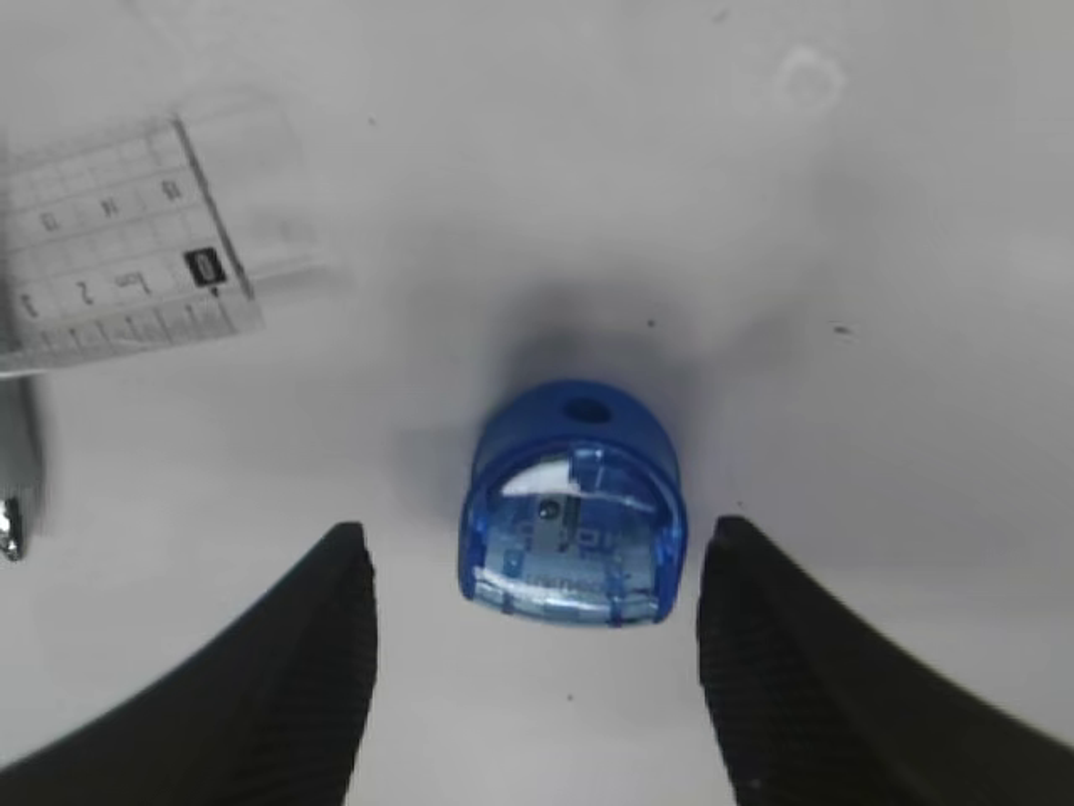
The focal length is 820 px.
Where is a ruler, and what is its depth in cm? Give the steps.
Position in the image: (121, 261)
Opposite edges: (91, 137), (132, 353)
Apparent size = sqrt((132 - 91)^2 + (353 - 137)^2) = 220 px
Physical size: about 3.2 cm
Distance = focal length * physical size / apparent size = 820 * 3.2 / 220 = 11.9 cm
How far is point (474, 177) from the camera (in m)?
0.12
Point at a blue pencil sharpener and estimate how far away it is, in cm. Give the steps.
Position in the image: (573, 529)
Opposite edges: (559, 622), (598, 383)
Apparent size = sqrt((598 - 559)^2 + (622 - 383)^2) = 242 px
Physical size: about 3.9 cm
Distance = focal length * physical size / apparent size = 820 * 3.9 / 242 = 13.2 cm
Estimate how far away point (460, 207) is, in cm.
12.3
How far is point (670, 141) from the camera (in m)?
0.12
